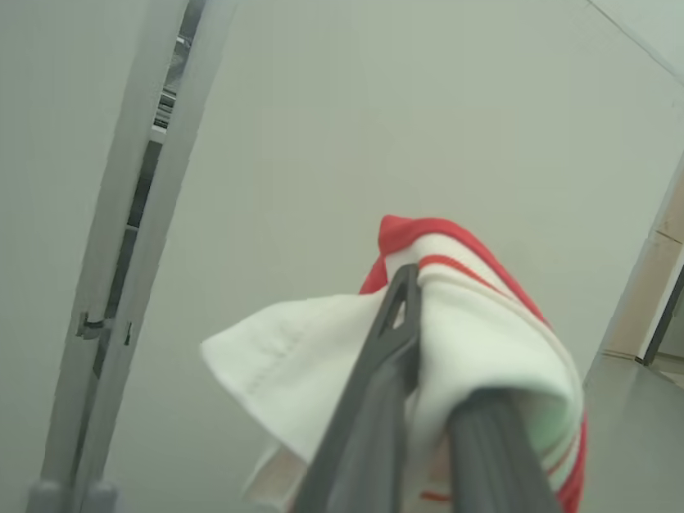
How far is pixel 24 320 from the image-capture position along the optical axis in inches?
23.43

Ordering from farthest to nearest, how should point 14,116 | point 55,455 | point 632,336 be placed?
point 632,336 > point 55,455 > point 14,116

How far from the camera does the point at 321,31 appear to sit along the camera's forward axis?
0.57 metres

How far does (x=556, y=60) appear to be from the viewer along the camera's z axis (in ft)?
2.15

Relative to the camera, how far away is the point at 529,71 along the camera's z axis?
653mm

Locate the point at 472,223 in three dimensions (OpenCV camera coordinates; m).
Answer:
(0.237, -0.060, 0.703)

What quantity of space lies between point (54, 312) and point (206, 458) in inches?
13.12

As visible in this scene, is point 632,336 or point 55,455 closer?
point 55,455

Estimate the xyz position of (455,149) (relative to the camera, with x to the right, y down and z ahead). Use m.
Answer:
(0.194, -0.185, 0.667)

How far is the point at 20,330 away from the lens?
59.7cm

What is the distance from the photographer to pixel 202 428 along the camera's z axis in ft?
2.32

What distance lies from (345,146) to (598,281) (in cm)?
66.7

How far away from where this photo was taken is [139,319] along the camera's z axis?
63.4 centimetres

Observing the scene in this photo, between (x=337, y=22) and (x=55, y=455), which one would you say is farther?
(x=55, y=455)

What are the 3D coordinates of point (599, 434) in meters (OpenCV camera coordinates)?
(1.343, 0.947, 1.924)

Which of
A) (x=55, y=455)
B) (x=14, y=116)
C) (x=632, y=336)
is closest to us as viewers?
(x=14, y=116)

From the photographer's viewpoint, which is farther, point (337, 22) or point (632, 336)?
point (632, 336)

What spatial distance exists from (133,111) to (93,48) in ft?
0.27

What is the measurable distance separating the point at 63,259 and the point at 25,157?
134 mm

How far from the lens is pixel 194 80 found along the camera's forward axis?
0.56 meters

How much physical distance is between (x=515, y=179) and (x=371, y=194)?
0.29 m

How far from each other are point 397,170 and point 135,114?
1.219 ft

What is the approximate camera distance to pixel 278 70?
57.4 cm
